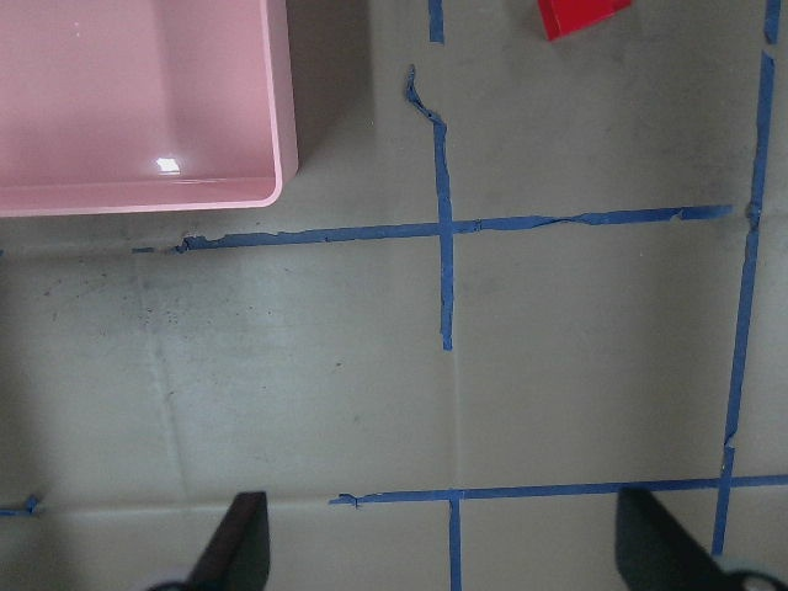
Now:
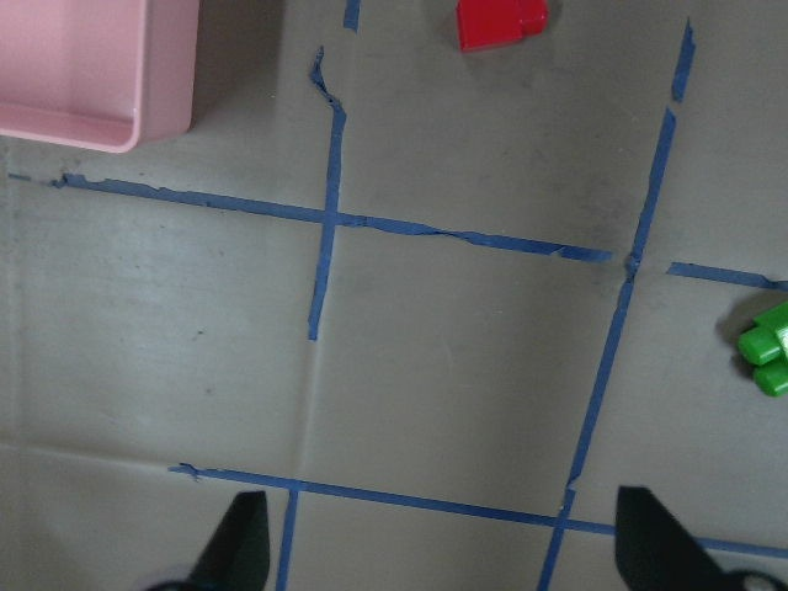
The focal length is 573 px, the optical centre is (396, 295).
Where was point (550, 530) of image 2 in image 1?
[715, 491]
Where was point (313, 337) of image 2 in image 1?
[448, 348]
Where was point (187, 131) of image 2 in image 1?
[296, 173]
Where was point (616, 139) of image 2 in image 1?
[717, 92]
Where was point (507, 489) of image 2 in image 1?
[665, 460]
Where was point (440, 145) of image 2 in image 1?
[542, 135]
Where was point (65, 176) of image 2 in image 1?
[186, 240]
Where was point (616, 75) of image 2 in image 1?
[706, 30]
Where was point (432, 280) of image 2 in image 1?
[556, 268]
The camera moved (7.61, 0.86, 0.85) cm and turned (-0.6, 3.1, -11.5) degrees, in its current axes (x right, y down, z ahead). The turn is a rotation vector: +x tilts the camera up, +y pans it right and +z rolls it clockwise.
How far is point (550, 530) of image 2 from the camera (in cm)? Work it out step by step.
In image 1: (715, 491)
Lens distortion: small
With the camera's turn undone = (715, 491) rotated by (0.6, -3.1, 11.5) degrees = (632, 534)
Disparity in x = 632 - 550 = 82 px
Pixels from centre = 632 - 396 = 236 px
Depth = (focal length * move right - pixels from centre * move ahead) / disparity = (573 * 7.61 - 236 * 0.85) / 82 = (4360.53 - 200.6) / 82 = 4159.93 / 82 = 50.7 cm
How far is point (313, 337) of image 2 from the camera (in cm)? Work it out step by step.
In image 1: (448, 348)
Lens distortion: small
With the camera's turn undone = (448, 348) rotated by (0.6, -3.1, 11.5) degrees = (406, 348)
Disparity in x = 406 - 313 = 93 px
Pixels from centre = 406 - 396 = 10 px
Depth = (focal length * move right - pixels from centre * move ahead) / disparity = (573 * 7.61 - 10 * 0.85) / 93 = (4360.53 - 8.5) / 93 = 4352.03 / 93 = 46.8 cm
